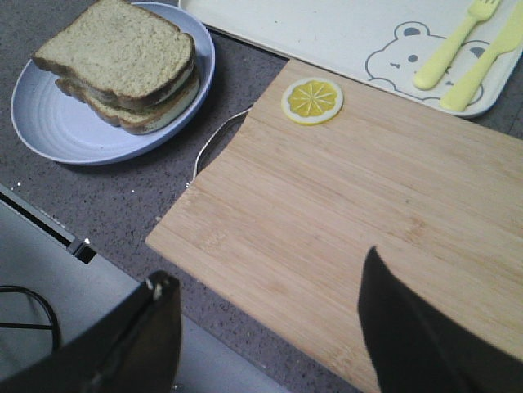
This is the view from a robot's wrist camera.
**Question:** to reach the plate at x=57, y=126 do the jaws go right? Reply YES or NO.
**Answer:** NO

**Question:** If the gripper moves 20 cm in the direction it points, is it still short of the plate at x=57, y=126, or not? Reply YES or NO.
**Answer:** YES

